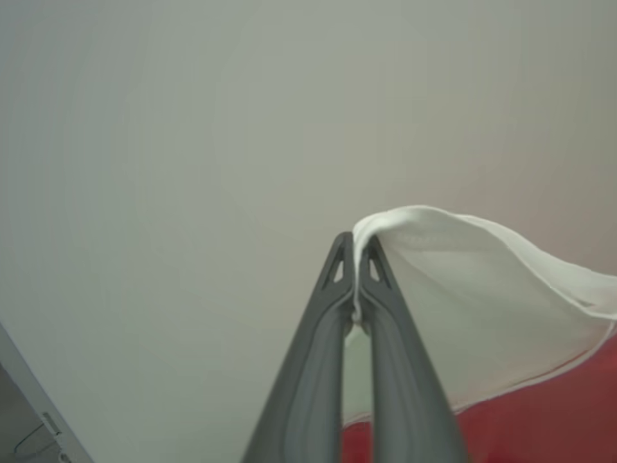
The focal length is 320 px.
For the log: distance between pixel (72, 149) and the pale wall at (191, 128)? 13.0 cm
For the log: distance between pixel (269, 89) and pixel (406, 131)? 15.2 cm
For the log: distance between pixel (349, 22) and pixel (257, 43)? 9.9 cm
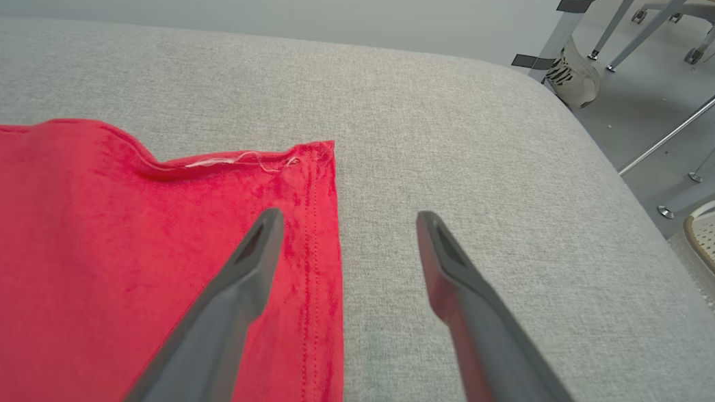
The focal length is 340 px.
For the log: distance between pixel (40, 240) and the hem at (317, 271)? 13.4 cm
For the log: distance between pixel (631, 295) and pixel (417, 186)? 14.1 cm
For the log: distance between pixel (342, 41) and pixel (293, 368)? 49.6 cm
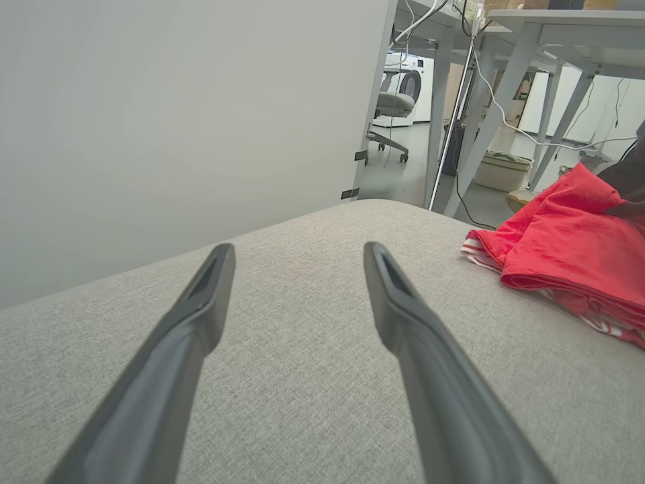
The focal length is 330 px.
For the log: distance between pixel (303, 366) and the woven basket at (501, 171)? 208.4 cm
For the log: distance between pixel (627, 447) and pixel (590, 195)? 26.1 cm
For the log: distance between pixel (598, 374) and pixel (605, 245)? 14.4 cm
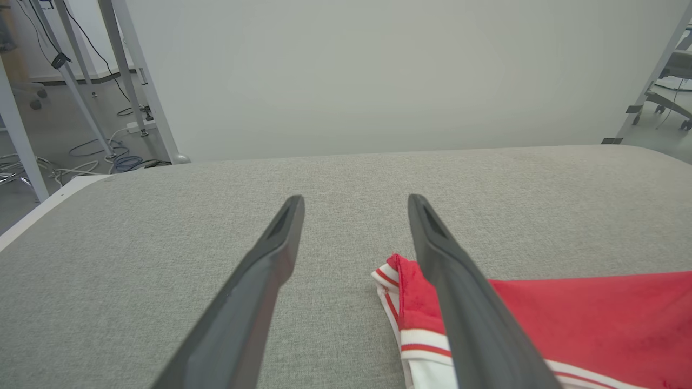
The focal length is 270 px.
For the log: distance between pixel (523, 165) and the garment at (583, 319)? 26.5 cm
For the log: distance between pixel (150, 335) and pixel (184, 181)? 22.3 cm
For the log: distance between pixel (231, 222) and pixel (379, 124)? 45.8 cm
